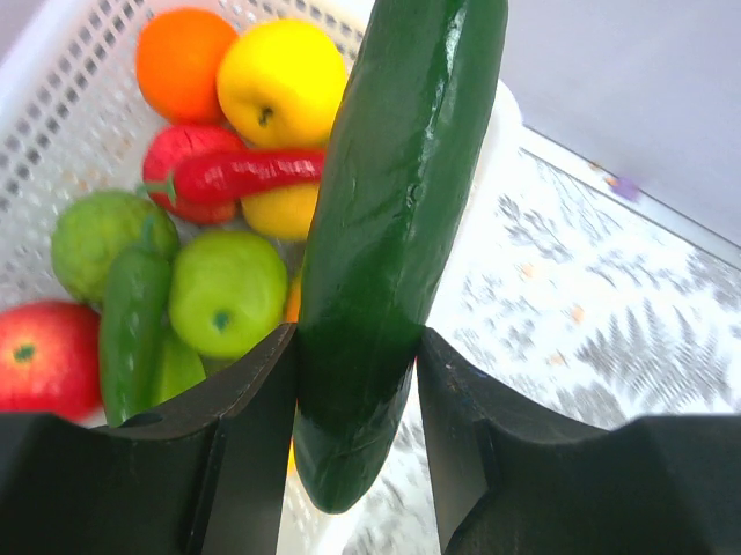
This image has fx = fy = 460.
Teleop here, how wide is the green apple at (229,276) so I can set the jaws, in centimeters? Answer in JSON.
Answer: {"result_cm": 6.6}
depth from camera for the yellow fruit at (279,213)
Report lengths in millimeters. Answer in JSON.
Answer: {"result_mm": 275}
